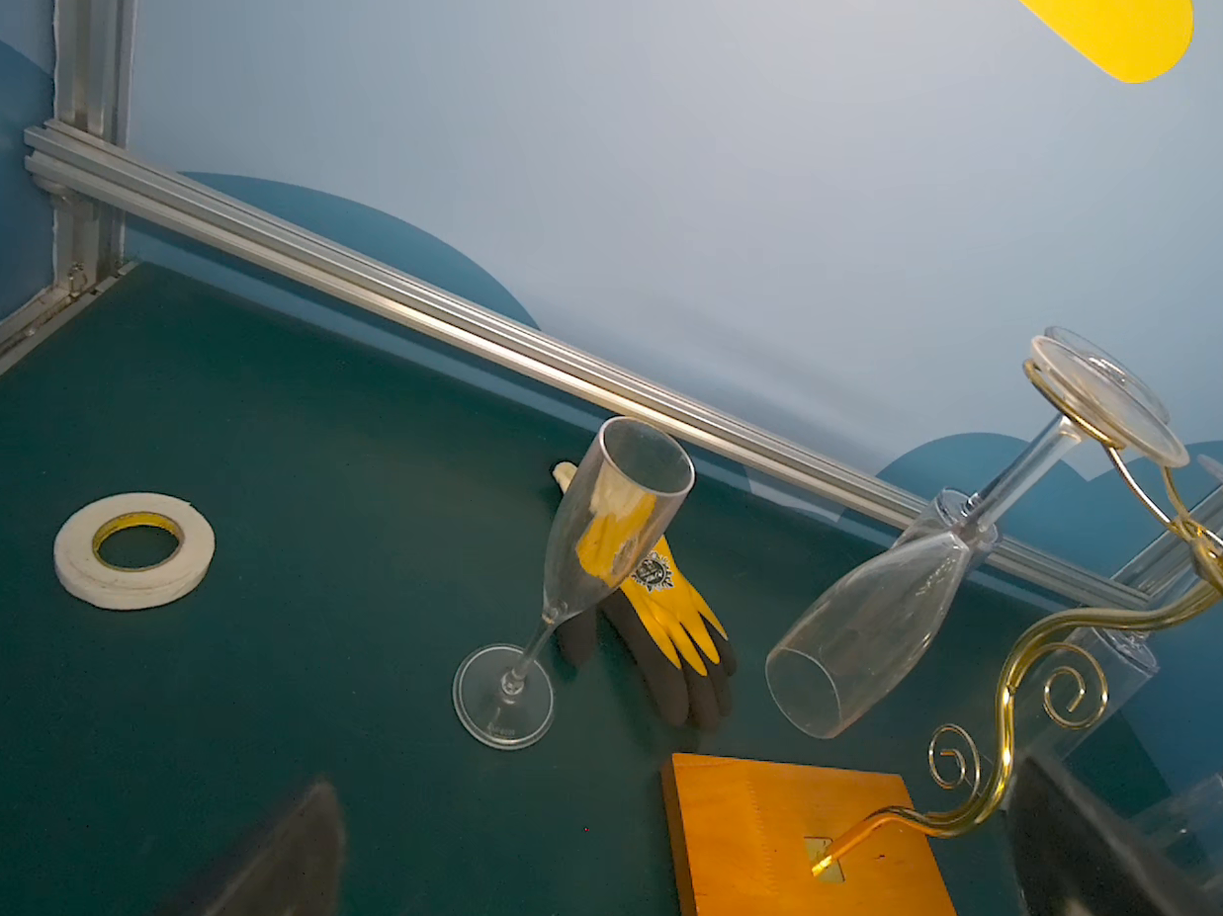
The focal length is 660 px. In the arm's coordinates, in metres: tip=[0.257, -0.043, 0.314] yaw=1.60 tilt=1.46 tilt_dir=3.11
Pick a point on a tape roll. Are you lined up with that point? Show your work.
Tape roll: at (133, 551)
Spot straight below the gripper: below the image
Gap right in the image: about -0.180 m
Gap up in the image: about 0.233 m
Image right, in the arm's axes = (cos(yaw), sin(yaw)) = (cos(1.60), sin(1.60)) = (-0.029, 1.000)
Image up, in the arm's axes = (-sin(yaw), cos(yaw)) = (-1.000, -0.029)
Move = gap right * image right + gap up * image up = -0.180 * (-0.029, 1.000) + 0.233 * (-1.000, -0.029) = (-0.228, -0.187) m
Goal = tip + move = (0.257, -0.043) + (-0.228, -0.187) = (0.029, -0.230) m
Distance to move = sqrt((-0.228)^2 + (-0.187)^2) = 0.295 m
Lined up (within 0.02 m)? 0.295 >= 0.02, so no
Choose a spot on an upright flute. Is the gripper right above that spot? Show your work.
Upright flute: at (608, 549)
Spot straight below the gripper: below the image
Gap right in the image: about 0.048 m
Gap up in the image: about 0.200 m
Image right, in the arm's axes = (cos(yaw), sin(yaw)) = (cos(1.60), sin(1.60)) = (-0.029, 1.000)
Image up, in the arm's axes = (-sin(yaw), cos(yaw)) = (-1.000, -0.029)
Move = gap right * image right + gap up * image up = 0.048 * (-0.029, 1.000) + 0.200 * (-1.000, -0.029) = (-0.201, 0.042) m
Goal = tip + move = (0.257, -0.043) + (-0.201, 0.042) = (0.056, -0.001) m
Distance to move = sqrt((-0.201)^2 + 0.042^2) = 0.205 m
Lined up (within 0.02 m)? 0.205 >= 0.02, so no
